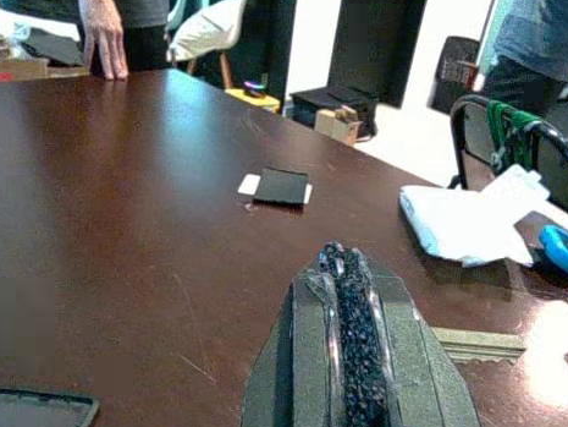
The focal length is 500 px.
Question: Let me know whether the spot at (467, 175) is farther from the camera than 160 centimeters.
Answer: No

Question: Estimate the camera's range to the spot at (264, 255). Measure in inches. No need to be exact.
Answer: 17 inches

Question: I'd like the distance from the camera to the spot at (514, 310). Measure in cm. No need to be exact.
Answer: 40 centimeters

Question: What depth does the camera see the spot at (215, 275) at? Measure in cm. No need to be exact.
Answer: 40 centimeters

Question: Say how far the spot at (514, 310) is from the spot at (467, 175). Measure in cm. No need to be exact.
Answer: 65 centimeters

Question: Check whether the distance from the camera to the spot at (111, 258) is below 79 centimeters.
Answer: Yes

